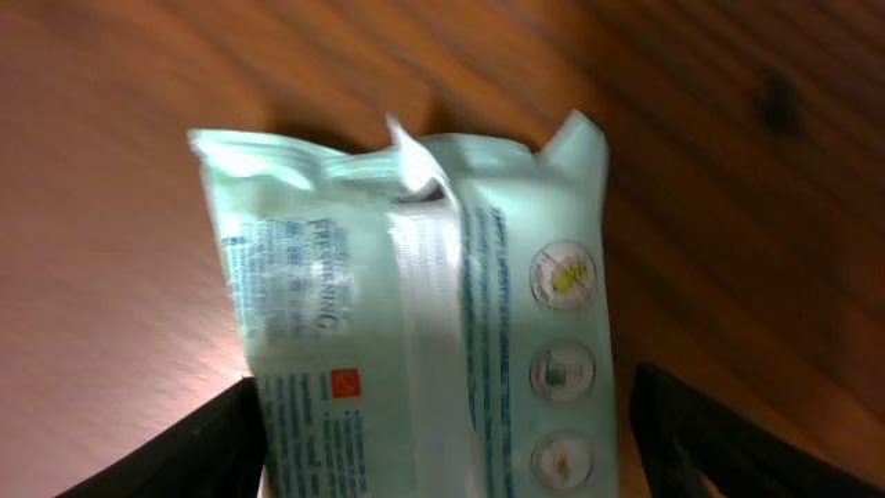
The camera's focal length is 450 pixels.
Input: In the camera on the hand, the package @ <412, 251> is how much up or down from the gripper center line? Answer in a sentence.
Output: It's 36 mm up.
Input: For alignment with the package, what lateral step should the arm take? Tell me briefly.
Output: For the package: 5 mm to the left.
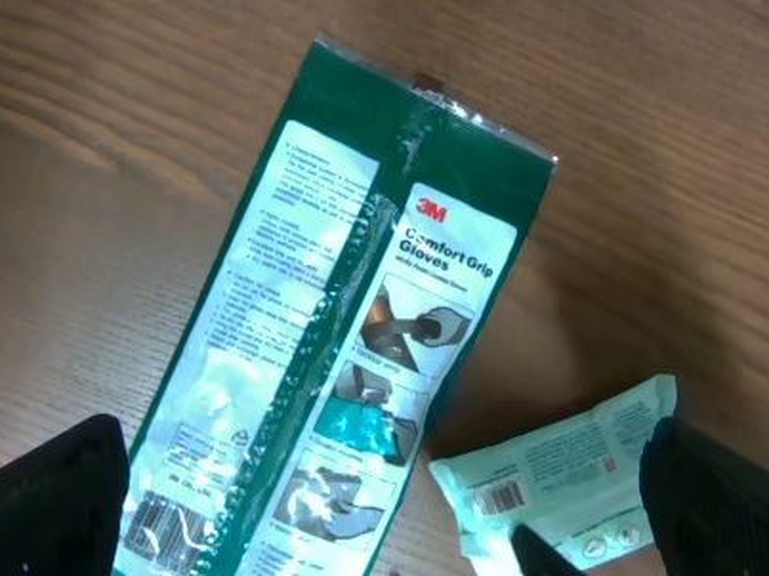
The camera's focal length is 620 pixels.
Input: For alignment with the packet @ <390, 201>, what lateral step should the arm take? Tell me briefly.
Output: For the packet @ <390, 201>: 5 mm to the right.
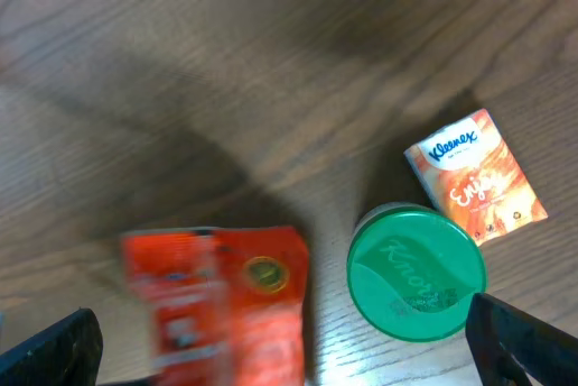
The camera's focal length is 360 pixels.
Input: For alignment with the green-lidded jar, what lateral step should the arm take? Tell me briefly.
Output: For the green-lidded jar: 68 mm to the right.
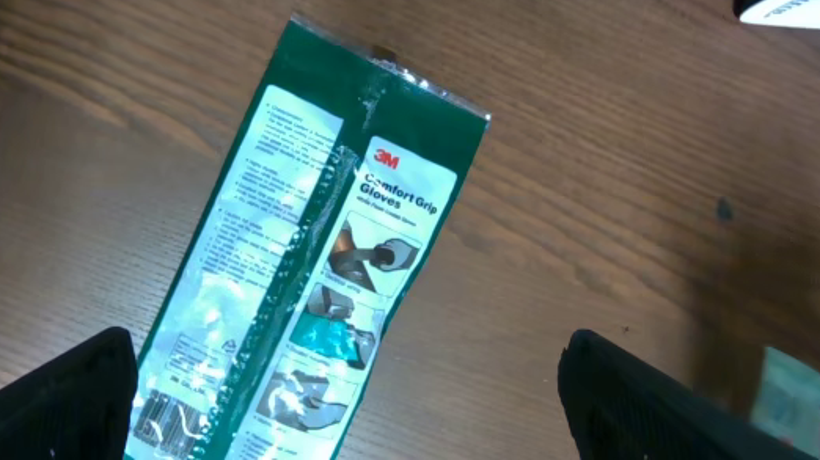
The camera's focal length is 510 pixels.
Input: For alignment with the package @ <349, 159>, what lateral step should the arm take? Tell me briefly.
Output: For the package @ <349, 159>: 3 mm to the right.
